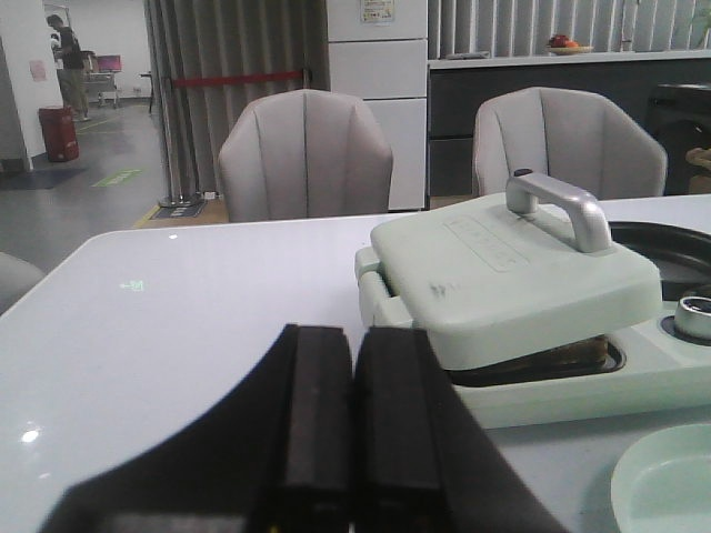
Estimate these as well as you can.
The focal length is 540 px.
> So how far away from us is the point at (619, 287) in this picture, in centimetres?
It's about 35.6 centimetres away.
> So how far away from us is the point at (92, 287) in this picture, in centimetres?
It's about 68.9 centimetres away.
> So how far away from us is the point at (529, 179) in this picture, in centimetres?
It's about 46.5 centimetres away.
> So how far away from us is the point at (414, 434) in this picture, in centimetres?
It's about 7.8 centimetres away.
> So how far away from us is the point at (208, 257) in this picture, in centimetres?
It's about 77.3 centimetres away.
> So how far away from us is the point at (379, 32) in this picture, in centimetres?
It's about 308.7 centimetres away.
